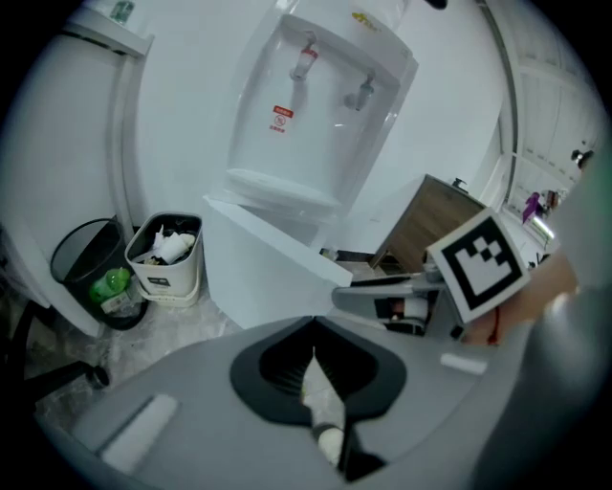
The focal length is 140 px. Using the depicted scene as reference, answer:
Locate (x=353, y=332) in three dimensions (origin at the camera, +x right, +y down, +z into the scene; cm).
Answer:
(2.7, 5.1, 7.5)

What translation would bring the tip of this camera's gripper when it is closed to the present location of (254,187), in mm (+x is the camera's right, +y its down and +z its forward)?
(-94, -148, 110)

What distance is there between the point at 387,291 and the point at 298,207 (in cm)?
20.5

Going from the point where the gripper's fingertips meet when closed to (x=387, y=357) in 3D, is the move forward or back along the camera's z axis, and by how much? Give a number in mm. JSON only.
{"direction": "back", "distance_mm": 60}

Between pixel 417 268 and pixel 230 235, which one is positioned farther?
pixel 417 268

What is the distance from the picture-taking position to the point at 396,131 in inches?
17.97

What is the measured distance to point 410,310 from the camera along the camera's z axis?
0.349 ft

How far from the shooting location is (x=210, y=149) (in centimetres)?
34.9

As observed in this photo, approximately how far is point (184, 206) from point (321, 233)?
50.1 cm

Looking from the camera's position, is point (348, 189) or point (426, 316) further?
point (348, 189)

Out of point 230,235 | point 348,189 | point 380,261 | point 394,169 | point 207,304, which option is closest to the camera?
point 230,235

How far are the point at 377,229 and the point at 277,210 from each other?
73.9 cm

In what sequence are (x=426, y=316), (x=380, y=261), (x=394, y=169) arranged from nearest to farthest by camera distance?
(x=426, y=316) → (x=394, y=169) → (x=380, y=261)

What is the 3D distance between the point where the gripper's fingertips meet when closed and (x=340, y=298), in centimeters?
5.7

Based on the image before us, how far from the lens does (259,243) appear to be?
19.8 centimetres

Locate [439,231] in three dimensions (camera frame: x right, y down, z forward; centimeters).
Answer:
(70.0, -7.4, 60.7)

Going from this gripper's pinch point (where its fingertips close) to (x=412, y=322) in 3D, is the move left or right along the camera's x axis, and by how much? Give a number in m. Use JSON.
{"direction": "right", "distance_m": 0.087}

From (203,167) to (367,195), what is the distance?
68.3cm

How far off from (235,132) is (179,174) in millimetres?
363

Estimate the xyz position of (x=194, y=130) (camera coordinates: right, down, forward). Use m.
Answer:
(-0.334, -0.340, 0.294)

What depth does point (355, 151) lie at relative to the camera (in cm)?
25.7

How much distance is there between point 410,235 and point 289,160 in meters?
0.84

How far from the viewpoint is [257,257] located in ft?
0.69

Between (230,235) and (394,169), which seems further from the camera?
(394,169)

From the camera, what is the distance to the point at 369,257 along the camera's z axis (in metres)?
1.00

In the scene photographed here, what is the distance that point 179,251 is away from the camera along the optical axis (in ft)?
1.07

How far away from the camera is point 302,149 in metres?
0.24
